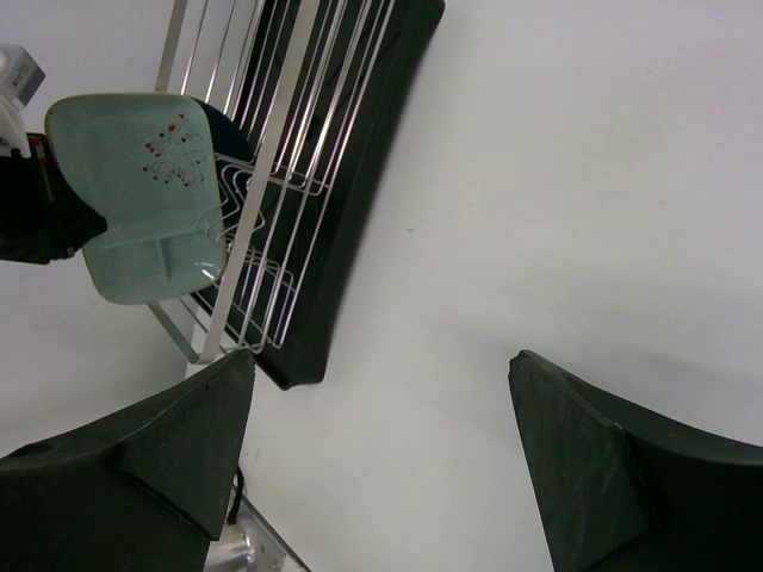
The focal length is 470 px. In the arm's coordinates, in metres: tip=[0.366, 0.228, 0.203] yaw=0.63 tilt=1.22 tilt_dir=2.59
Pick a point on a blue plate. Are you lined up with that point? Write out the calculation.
Blue plate: pixel (134, 154)
Going straight down, the gripper lands at: (623, 370)
Error right in the image ≈ -0.321 m
Error up in the image ≈ 0.193 m
Image right, in the arm's axes = (cos(yaw), sin(yaw)) = (cos(0.63), sin(0.63)) = (0.808, 0.589)
Image up, in the arm's axes = (-sin(yaw), cos(yaw)) = (-0.589, 0.808)
Move = error right * image right + error up * image up = -0.321 * (0.808, 0.589) + 0.193 * (-0.589, 0.808) = (-0.373, -0.033) m
New position = tip + move = (0.366, 0.228) + (-0.373, -0.033) = (-0.007, 0.195) m
Distance to move = sqrt((-0.373)^2 + (-0.033)^2) = 0.374 m
Lined up (within 0.02 m)? 0.374 >= 0.02, so no
